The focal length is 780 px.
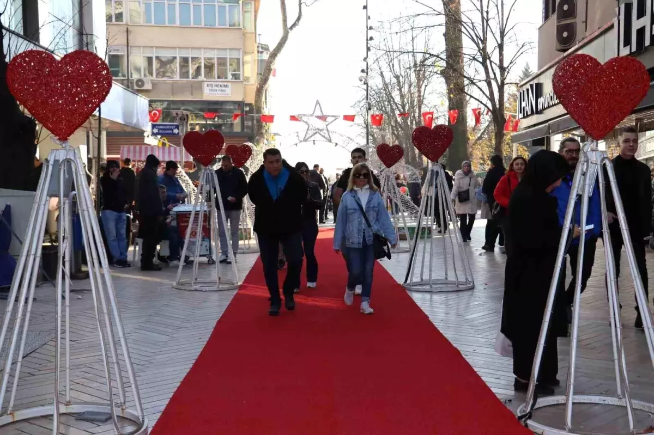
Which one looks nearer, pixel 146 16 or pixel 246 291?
pixel 246 291

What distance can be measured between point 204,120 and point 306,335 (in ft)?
137

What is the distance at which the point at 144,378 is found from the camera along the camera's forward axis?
5684 millimetres

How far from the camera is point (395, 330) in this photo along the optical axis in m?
7.28

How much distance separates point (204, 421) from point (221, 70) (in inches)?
1757

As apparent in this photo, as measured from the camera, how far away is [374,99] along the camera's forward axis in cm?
4641

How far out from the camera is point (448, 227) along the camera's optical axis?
10477 mm

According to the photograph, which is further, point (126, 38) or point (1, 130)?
point (126, 38)

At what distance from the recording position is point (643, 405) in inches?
184

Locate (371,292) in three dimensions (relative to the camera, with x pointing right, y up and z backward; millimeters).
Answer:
(575, -955, -9930)

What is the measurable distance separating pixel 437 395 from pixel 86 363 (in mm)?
2890

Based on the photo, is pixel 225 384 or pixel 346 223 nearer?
pixel 225 384

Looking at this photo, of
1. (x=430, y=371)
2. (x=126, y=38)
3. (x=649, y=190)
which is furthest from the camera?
(x=126, y=38)

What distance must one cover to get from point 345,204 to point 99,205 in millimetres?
6902

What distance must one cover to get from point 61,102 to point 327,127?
4453cm

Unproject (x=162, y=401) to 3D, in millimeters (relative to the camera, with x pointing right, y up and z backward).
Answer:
(-1073, -1203, -5070)

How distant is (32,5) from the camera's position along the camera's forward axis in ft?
50.3

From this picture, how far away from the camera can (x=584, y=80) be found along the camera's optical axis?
4719mm

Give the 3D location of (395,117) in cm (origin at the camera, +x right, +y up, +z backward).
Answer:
(411, 597, -4625)

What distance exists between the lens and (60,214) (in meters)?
4.75

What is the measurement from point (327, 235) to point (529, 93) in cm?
652

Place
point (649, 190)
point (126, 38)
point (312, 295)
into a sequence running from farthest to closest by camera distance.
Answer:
point (126, 38) → point (312, 295) → point (649, 190)

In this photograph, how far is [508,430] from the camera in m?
4.38
